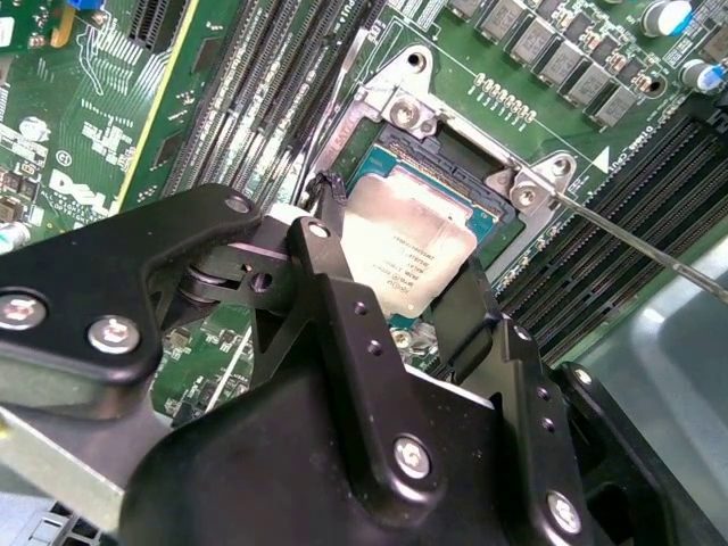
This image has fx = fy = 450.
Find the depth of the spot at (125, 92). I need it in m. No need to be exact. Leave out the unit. 0.14
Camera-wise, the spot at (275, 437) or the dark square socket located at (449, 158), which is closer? spot at (275, 437)
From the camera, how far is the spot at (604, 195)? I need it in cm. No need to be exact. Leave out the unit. 15
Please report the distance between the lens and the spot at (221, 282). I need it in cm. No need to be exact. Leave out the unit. 11
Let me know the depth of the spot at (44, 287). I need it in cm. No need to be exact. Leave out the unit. 7
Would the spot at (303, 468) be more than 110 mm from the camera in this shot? No
